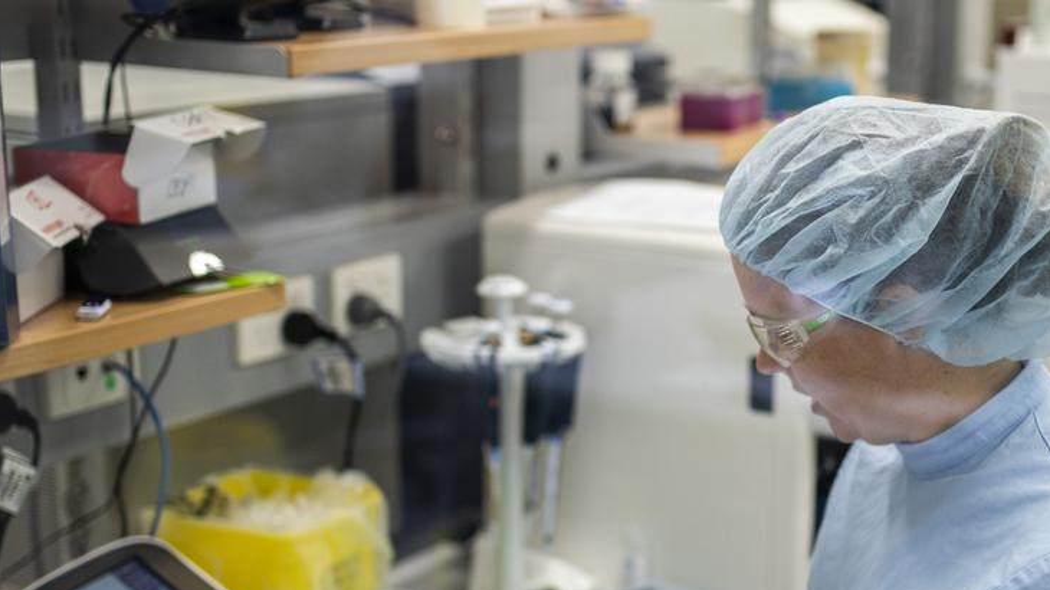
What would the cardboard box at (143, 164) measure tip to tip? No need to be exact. 0.2m
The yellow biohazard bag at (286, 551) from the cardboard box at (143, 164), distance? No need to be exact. 0.4m
